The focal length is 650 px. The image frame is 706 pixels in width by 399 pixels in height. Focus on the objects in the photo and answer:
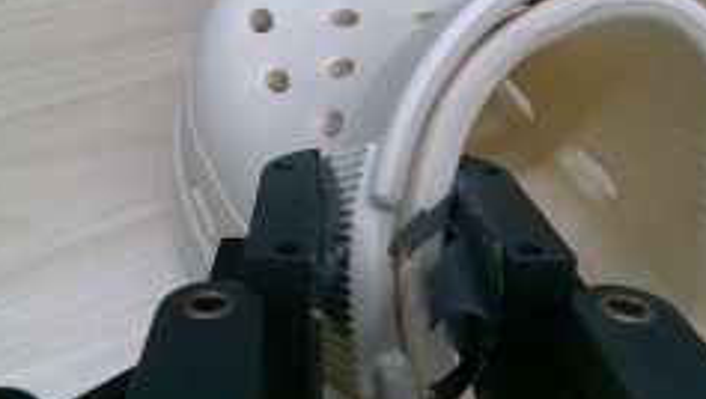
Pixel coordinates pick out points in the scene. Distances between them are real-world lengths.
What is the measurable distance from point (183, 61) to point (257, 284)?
0.624ft

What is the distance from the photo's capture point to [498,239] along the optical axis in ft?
0.27

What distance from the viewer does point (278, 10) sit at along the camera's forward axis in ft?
0.56

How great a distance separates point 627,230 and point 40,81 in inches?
8.33

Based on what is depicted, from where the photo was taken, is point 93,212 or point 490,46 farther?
point 93,212

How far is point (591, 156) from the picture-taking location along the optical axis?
0.18m

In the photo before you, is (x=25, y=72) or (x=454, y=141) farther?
(x=25, y=72)

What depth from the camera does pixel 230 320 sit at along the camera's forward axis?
6.9 cm

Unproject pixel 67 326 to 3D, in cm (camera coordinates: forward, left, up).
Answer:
(18.0, 8.1, -3.6)

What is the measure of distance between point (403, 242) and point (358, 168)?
13 mm

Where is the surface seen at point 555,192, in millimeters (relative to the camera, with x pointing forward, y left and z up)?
(191, -59, 2)

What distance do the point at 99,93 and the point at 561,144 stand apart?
16.5cm

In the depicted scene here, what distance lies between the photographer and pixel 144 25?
0.862 feet

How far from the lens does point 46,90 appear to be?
9.41 inches

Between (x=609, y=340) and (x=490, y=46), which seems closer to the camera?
(x=609, y=340)

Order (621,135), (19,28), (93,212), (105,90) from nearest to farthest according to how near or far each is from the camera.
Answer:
(621,135), (93,212), (105,90), (19,28)

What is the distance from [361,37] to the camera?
16.5 centimetres

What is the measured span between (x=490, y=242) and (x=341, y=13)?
106 mm

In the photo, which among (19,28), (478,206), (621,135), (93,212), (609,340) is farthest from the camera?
(19,28)

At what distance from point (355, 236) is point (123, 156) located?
0.15 metres

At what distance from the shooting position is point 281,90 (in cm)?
16.8

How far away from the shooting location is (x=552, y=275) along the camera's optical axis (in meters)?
0.08

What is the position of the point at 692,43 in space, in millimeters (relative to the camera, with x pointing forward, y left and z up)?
(116, -60, 28)
